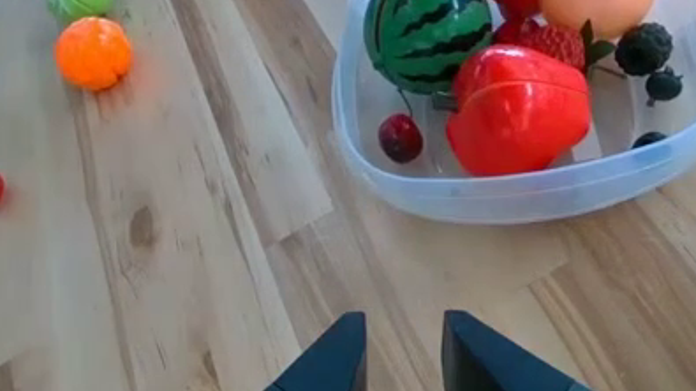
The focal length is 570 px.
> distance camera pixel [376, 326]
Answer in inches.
10.4 in
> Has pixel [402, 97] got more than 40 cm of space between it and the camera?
Nope
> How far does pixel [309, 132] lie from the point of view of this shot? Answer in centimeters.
34.4 cm
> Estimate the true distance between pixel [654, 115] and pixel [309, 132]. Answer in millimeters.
183 mm
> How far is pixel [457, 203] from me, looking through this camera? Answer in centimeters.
25.4 cm
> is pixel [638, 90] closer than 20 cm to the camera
Nope
